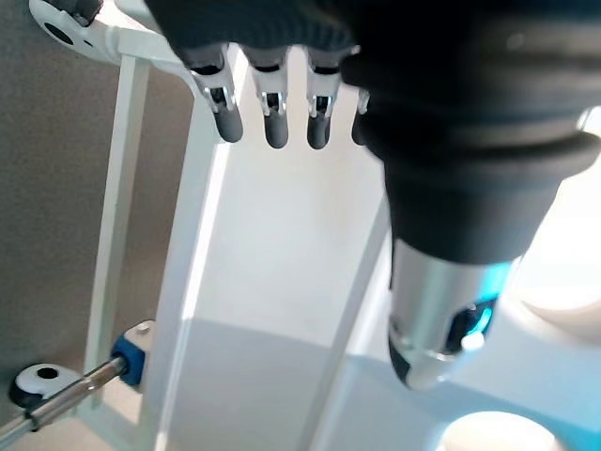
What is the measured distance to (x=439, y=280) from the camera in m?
0.064

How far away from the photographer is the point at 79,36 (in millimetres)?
363

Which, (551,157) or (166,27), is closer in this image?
(551,157)

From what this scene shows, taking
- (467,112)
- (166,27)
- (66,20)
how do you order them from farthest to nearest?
(66,20)
(166,27)
(467,112)

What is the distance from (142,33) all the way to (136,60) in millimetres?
34

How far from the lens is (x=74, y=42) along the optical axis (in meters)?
0.379

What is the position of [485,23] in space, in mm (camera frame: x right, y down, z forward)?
(24, -30, 40)

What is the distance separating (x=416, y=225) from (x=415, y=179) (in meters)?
0.010

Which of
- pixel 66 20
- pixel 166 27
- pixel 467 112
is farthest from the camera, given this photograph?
pixel 66 20

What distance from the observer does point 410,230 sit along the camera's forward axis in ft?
0.206

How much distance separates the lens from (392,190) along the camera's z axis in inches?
2.43

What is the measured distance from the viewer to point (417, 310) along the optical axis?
2.81 inches

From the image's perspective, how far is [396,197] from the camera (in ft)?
0.202

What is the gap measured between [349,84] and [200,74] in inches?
3.51

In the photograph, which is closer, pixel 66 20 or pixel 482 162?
pixel 482 162

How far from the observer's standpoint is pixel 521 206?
0.052 m

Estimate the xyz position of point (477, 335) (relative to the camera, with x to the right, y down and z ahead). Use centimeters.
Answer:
(4.0, 2.2, 7.0)

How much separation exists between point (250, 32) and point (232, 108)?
94 mm

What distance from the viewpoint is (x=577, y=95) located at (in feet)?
0.141

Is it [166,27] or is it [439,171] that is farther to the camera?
[166,27]

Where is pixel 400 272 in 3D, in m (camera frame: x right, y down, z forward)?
(0.023, 0.007, 0.071)

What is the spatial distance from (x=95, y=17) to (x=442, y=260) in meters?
0.478
